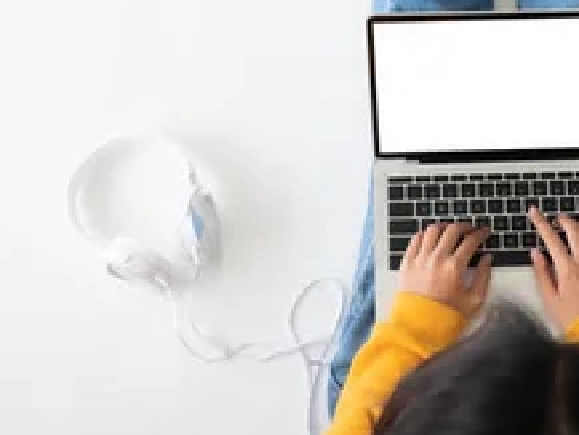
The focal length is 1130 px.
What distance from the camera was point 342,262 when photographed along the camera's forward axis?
1020 mm

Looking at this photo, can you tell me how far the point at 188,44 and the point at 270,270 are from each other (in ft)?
0.75

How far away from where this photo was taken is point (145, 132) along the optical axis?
42.0 inches

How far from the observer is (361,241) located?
1.00m

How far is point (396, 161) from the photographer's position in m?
0.94

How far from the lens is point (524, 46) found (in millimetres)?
858

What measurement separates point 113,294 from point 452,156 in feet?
1.08

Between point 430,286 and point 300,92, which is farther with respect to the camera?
point 300,92

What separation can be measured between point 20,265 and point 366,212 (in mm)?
310

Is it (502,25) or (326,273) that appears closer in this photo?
(502,25)

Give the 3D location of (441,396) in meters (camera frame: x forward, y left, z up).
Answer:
(0.59, -0.08, -0.09)

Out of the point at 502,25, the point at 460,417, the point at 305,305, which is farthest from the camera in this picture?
the point at 305,305

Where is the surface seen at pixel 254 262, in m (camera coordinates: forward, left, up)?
(1.03, 0.03, -0.04)

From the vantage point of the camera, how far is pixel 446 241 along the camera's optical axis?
90cm

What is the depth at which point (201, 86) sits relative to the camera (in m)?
1.07

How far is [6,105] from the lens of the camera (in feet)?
3.60

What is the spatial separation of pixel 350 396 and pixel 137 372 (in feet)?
0.83

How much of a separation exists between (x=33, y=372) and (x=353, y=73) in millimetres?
384

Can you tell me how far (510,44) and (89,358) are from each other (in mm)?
460

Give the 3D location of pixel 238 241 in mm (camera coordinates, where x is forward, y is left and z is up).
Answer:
(1034, 43, -21)

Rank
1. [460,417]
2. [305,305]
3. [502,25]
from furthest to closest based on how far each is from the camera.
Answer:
[305,305] → [502,25] → [460,417]

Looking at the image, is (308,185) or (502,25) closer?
(502,25)

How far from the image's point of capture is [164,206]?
105 centimetres
